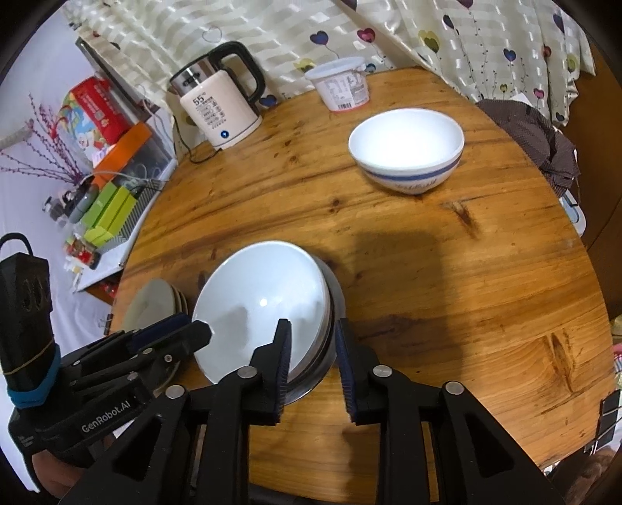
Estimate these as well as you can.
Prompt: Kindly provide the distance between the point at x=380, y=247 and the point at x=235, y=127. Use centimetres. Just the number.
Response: 46.0

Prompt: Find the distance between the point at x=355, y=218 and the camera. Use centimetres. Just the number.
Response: 23.7

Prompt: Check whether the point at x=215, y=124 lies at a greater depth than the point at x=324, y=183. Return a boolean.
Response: True

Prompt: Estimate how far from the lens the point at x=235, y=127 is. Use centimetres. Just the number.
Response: 46.7

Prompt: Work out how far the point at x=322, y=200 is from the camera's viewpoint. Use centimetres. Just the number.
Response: 27.0

